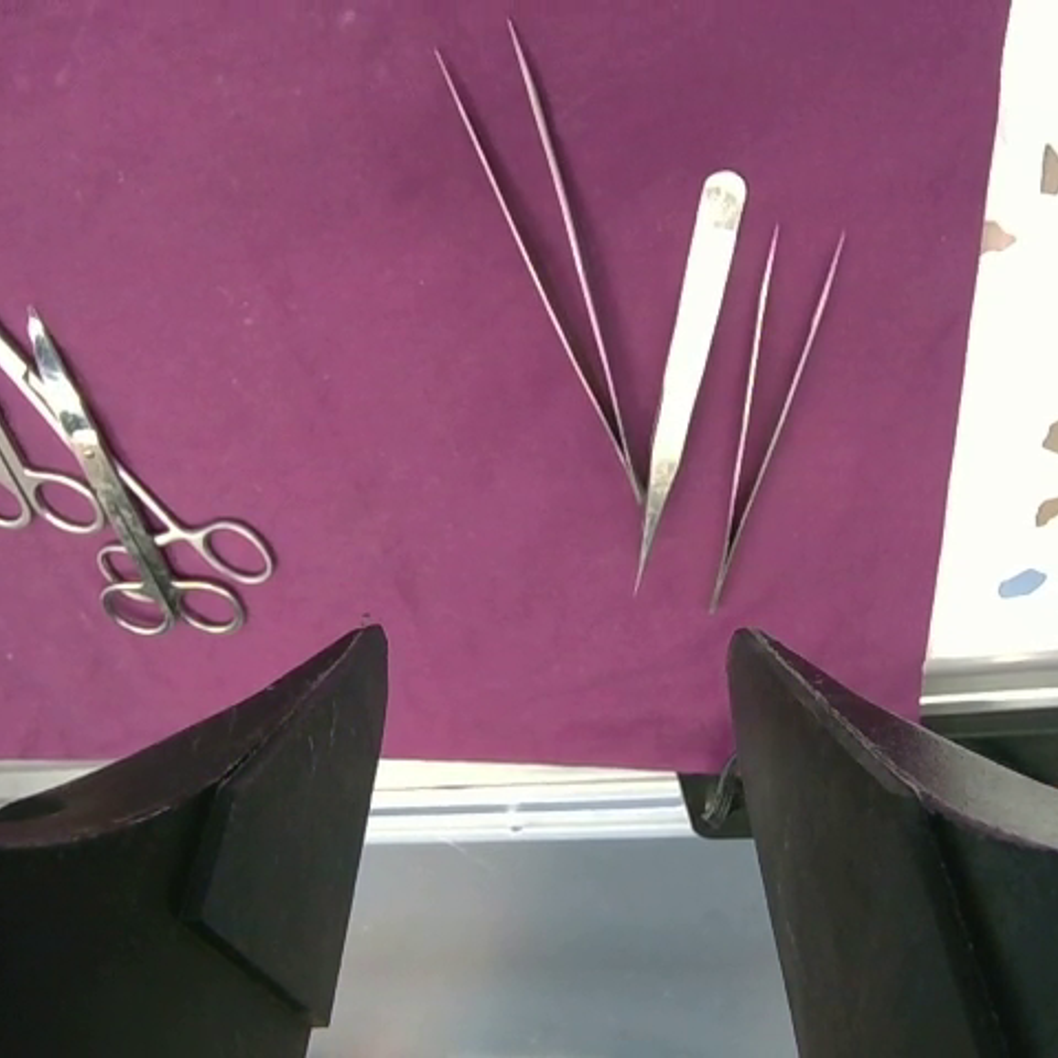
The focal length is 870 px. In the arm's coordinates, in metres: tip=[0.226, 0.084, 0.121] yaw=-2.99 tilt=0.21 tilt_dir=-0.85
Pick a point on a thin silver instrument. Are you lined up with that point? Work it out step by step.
Thin silver instrument: at (726, 192)
Going straight down, the gripper lands at: (608, 344)
Offset right in the image ≈ 0.027 m
Offset up in the image ≈ 0.042 m
Image right, in the arm's axes = (cos(yaw), sin(yaw)) = (cos(-2.99), sin(-2.99)) = (-0.989, -0.151)
Image up, in the arm's axes = (-sin(yaw), cos(yaw)) = (0.151, -0.989)
Move = offset right × image right + offset up × image up = 0.027 × (-0.989, -0.151) + 0.042 × (0.151, -0.989) = (-0.020, -0.046) m
Target = tip + move = (0.226, 0.084) + (-0.020, -0.046) = (0.206, 0.038) m
Length of the move = √((-0.020)² + (-0.046)²) = 0.050 m
Lined up (within 0.02 m)? 0.050 ≥ 0.02, so no
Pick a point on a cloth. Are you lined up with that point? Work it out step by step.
Cloth: at (234, 199)
Going straight down, the gripper lands at: (608, 344)
Offset right in the image ≈ -0.096 m
Offset up in the image ≈ 0.037 m
Image right, in the arm's axes = (cos(yaw), sin(yaw)) = (cos(-2.99), sin(-2.99)) = (-0.989, -0.151)
Image up, in the arm's axes = (-sin(yaw), cos(yaw)) = (0.151, -0.989)
Move = offset right × image right + offset up × image up = -0.096 × (-0.989, -0.151) + 0.037 × (0.151, -0.989) = (0.101, -0.022) m
Target = tip + move = (0.226, 0.084) + (0.101, -0.022) = (0.327, 0.062) m
Length of the move = √(0.101² + (-0.022)²) = 0.103 m
Lined up (within 0.02 m)? 0.103 ≥ 0.02, so no
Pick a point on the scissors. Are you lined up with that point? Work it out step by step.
Scissors: at (5, 468)
Going straight down, the gripper lands at: (608, 344)
Offset right in the image ≈ -0.202 m
Offset up in the image ≈ -0.056 m
Image right, in the arm's axes = (cos(yaw), sin(yaw)) = (cos(-2.99), sin(-2.99)) = (-0.989, -0.151)
Image up, in the arm's axes = (-sin(yaw), cos(yaw)) = (0.151, -0.989)
Move = offset right × image right + offset up × image up = -0.202 × (-0.989, -0.151) + (-0.056) × (0.151, -0.989) = (0.191, 0.086) m
Target = tip + move = (0.226, 0.084) + (0.191, 0.086) = (0.417, 0.170) m
Length of the move = √(0.191² + 0.086²) = 0.209 m
Lined up (within 0.02 m)? 0.209 ≥ 0.02, so no
